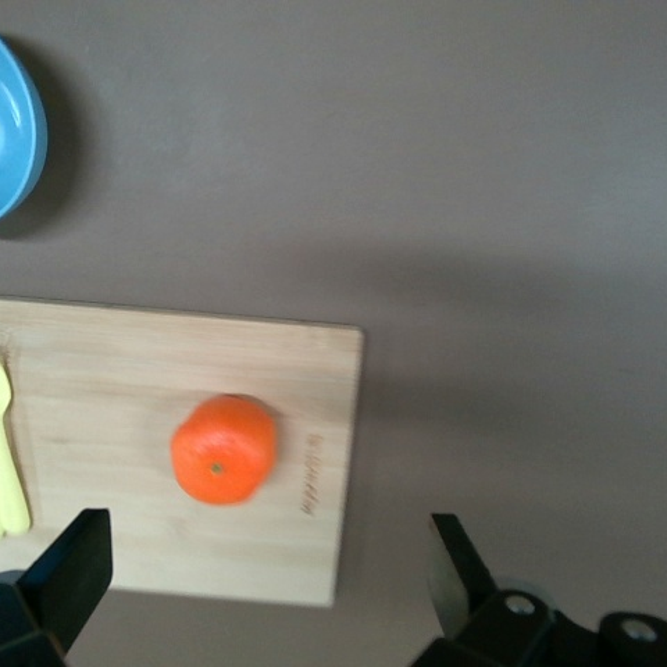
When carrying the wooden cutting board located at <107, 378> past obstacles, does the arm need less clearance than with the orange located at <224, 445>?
no
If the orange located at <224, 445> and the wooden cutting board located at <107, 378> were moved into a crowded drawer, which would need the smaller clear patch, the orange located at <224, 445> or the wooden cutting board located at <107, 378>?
the orange
